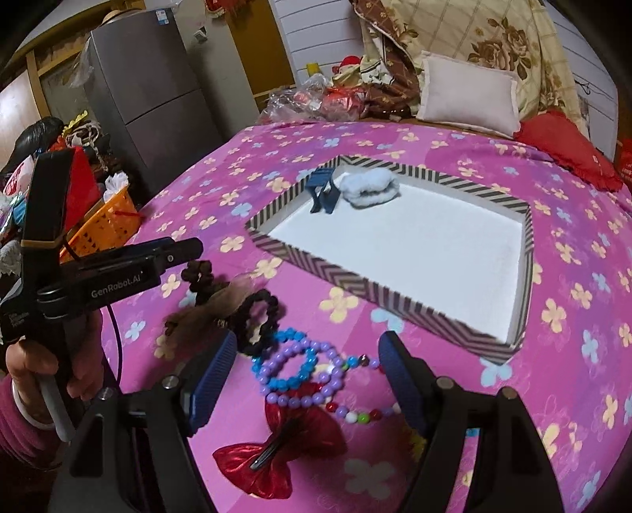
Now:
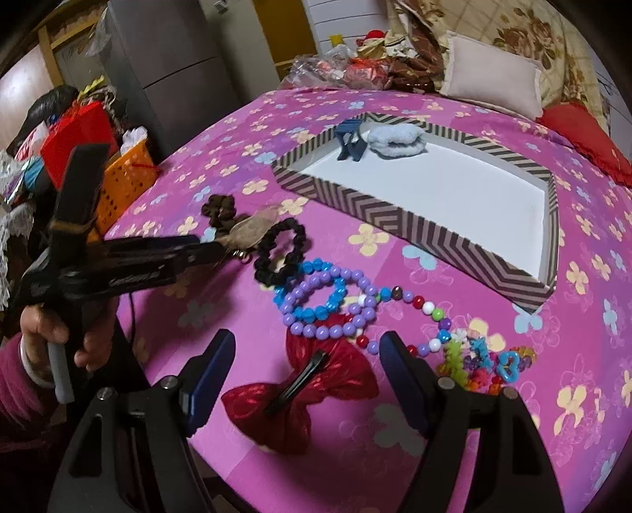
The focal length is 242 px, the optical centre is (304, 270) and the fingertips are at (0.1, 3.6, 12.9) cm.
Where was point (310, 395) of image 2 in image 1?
[288, 453]
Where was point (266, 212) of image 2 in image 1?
[241, 281]
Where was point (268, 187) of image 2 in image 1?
[244, 245]
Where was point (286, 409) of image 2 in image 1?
[269, 463]
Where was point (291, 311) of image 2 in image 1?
[267, 383]
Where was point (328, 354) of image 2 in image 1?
[301, 420]
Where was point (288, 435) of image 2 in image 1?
[272, 484]
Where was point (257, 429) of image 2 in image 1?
[245, 481]
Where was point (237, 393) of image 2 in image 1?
[226, 451]
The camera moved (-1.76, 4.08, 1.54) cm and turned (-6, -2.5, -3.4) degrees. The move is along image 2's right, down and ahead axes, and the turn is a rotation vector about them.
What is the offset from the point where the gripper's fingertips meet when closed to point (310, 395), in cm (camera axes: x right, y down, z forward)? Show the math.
Match in image 1: (288, 453)
Lens distortion: too large to triangulate
Depth by eye: about 14.1 cm
Right of the camera: about 0.4 cm
Down from the camera: about 8.1 cm
From the fingertips = (right, down, depth) - fingertips = (0.4, 8.1, 14.1) - (0.1, 3.6, 12.9) = (0.3, 4.5, 1.2) cm
Would closing now pinch that exact spot? no
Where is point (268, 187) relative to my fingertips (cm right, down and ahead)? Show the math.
Match in image 1: (244, 245)
Lens distortion: too large to triangulate
Depth by eye: about 32.6 cm
Right of the camera: about -5.2 cm
Down from the camera: about -11.7 cm
From the fingertips = (right, down, depth) - fingertips = (-5.2, -11.7, 32.6) - (0.1, 3.6, 12.9) = (-5.3, -15.3, 19.7) cm
Would closing now pinch that exact spot? no
